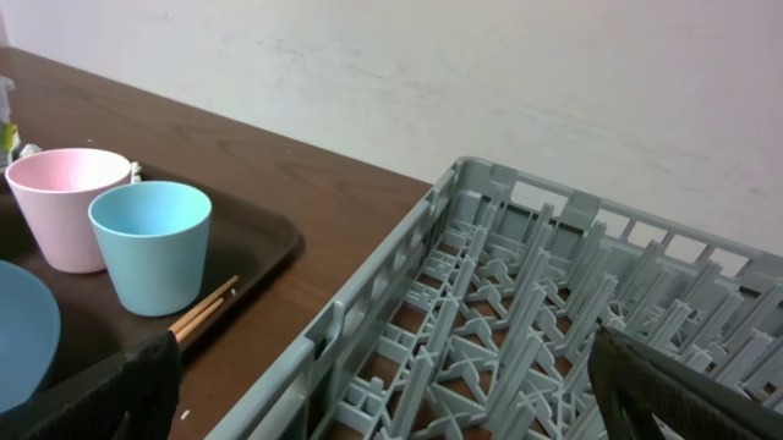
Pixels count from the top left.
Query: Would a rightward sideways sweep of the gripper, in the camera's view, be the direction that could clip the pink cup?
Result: no
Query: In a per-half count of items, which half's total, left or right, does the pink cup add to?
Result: left
